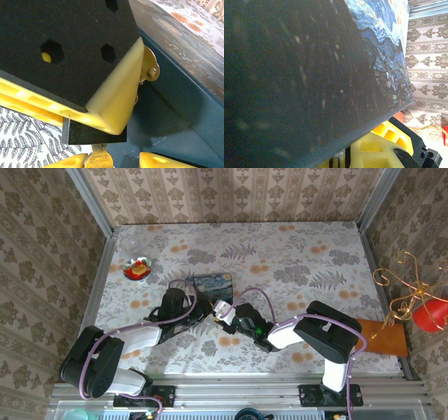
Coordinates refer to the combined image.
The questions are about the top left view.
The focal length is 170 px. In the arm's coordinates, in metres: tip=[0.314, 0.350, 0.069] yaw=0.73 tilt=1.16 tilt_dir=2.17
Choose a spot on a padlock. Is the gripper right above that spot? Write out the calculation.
Padlock: pixel (94, 134)
Going straight down, the gripper lands at: (114, 161)
Error right in the picture ≈ -0.016 m
Error up in the picture ≈ 0.001 m
Picture right, in the arm's axes = (cos(yaw), sin(yaw)) = (cos(0.73), sin(0.73)) = (0.745, 0.667)
Picture up, in the arm's axes = (-sin(yaw), cos(yaw)) = (-0.667, 0.745)
Move = error right × picture right + error up × picture up = -0.016 × (0.745, 0.667) + 0.001 × (-0.667, 0.745) = (-0.013, -0.010) m
Target = tip + move = (0.314, 0.350) + (-0.013, -0.010) = (0.301, 0.340) m
Length of the move = √((-0.013)² + (-0.010)²) = 0.016 m
Lined up (within 0.02 m)? 0.016 < 0.02, so yes
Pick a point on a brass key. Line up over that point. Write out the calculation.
Brass key: pixel (97, 162)
Going straight down, the gripper lands at: (114, 161)
Error right in the picture ≈ -0.012 m
Error up in the picture ≈ -0.006 m
Picture right, in the arm's axes = (cos(yaw), sin(yaw)) = (cos(0.73), sin(0.73)) = (0.745, 0.667)
Picture up, in the arm's axes = (-sin(yaw), cos(yaw)) = (-0.667, 0.745)
Move = error right × picture right + error up × picture up = -0.012 × (0.745, 0.667) + (-0.006) × (-0.667, 0.745) = (-0.005, -0.012) m
Target = tip + move = (0.314, 0.350) + (-0.005, -0.012) = (0.309, 0.338) m
Length of the move = √((-0.005)² + (-0.012)²) = 0.013 m
Lined up already (within 0.02 m)? 0.013 < 0.02, so yes
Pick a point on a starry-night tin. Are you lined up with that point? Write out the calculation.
Starry-night tin: pixel (182, 122)
Going straight down, the gripper lands at: (114, 161)
Error right in the picture ≈ 0.022 m
Error up in the picture ≈ 0.008 m
Picture right, in the arm's axes = (cos(yaw), sin(yaw)) = (cos(0.73), sin(0.73)) = (0.745, 0.667)
Picture up, in the arm's axes = (-sin(yaw), cos(yaw)) = (-0.667, 0.745)
Move = error right × picture right + error up × picture up = 0.022 × (0.745, 0.667) + 0.008 × (-0.667, 0.745) = (0.011, 0.021) m
Target = tip + move = (0.314, 0.350) + (0.011, 0.021) = (0.325, 0.371) m
Length of the move = √(0.011² + 0.021²) = 0.024 m
Lined up (within 0.02 m)? 0.024 ≥ 0.02, so no
